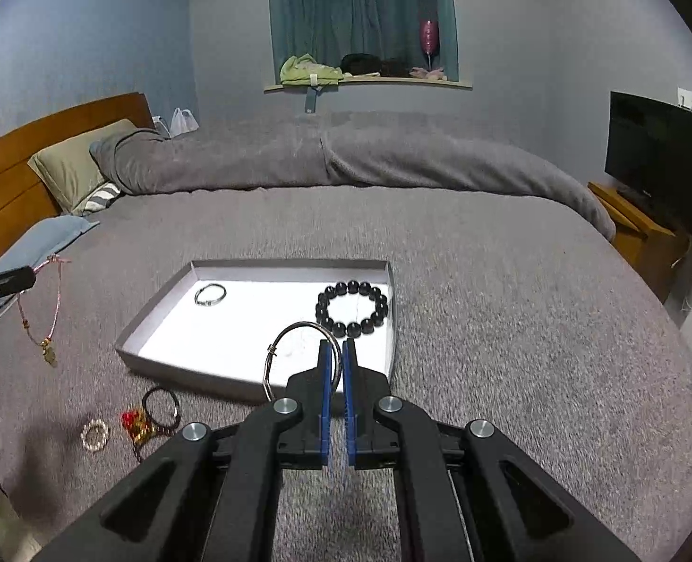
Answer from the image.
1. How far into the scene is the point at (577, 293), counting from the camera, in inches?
I'd estimate 12.3 in.
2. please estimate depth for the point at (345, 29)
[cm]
It's about 198.0 cm away.
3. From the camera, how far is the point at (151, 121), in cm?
Roughly 139.9 cm.
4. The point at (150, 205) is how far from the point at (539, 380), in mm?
My estimate is 1047 mm.
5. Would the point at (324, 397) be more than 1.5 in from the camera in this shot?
yep
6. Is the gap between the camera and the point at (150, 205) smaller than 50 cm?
nope
